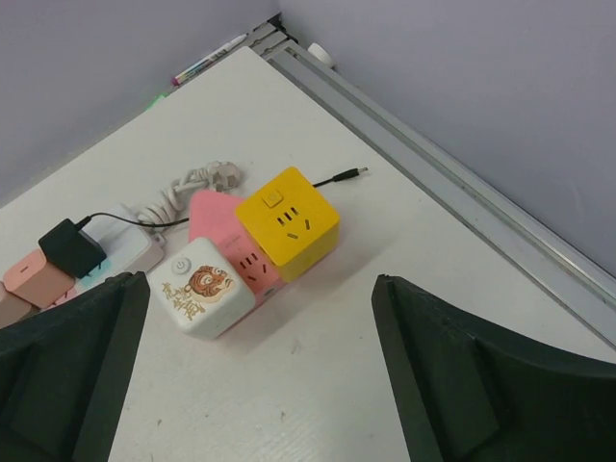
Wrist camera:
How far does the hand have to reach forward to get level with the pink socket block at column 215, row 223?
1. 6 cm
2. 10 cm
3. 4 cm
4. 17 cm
4
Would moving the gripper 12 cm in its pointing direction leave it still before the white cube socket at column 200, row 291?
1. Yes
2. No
2
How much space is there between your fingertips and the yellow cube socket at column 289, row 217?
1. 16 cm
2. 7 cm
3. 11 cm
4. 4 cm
1
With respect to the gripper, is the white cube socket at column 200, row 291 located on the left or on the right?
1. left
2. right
1
